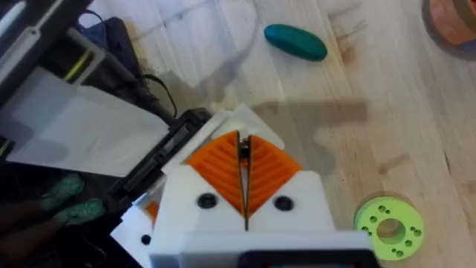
the vegetable grip opening: 0.04 m
the vegetable long side: 0.09 m
the vegetable z-depth: 0.36 m
